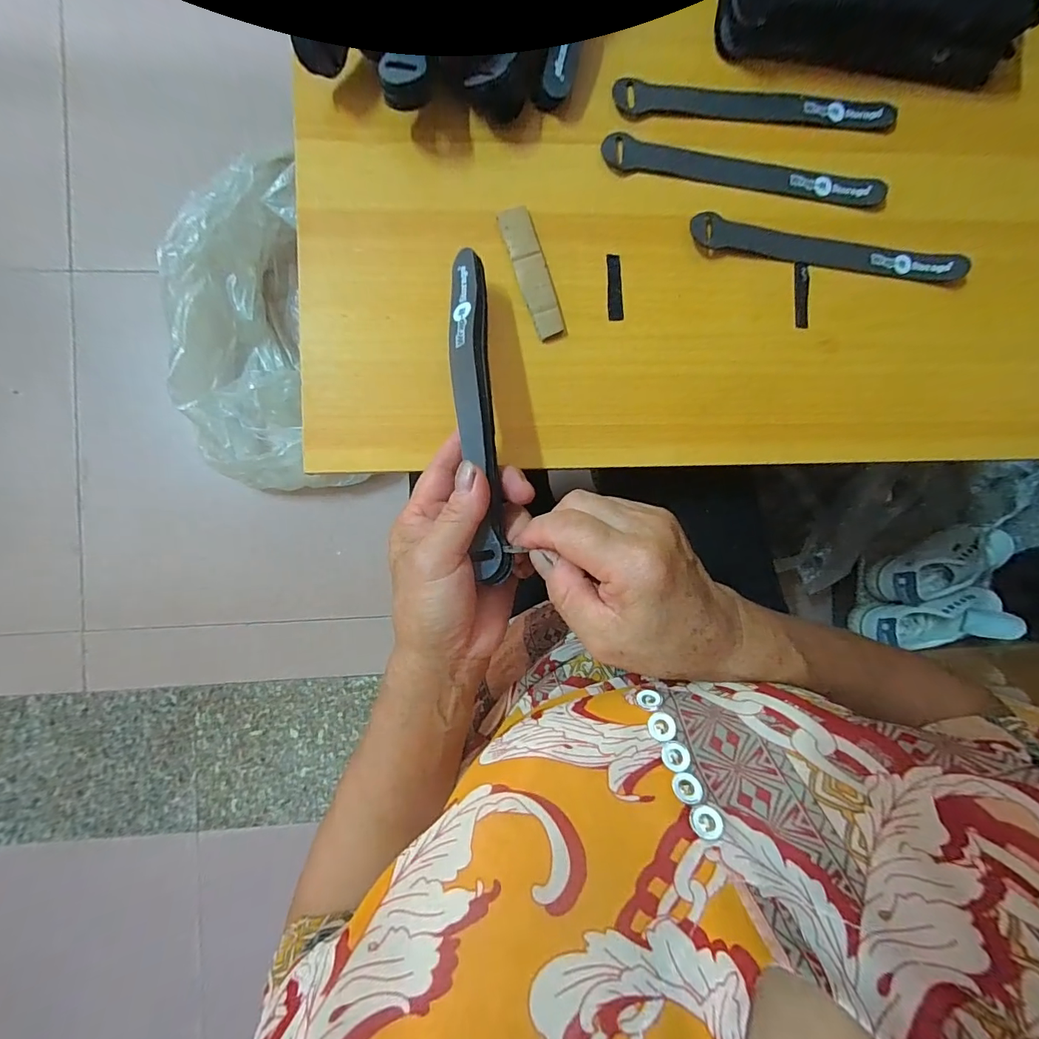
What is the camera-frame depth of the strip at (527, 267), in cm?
30.1
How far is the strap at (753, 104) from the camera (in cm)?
31.1
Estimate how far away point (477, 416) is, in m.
0.248
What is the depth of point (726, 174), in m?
0.307
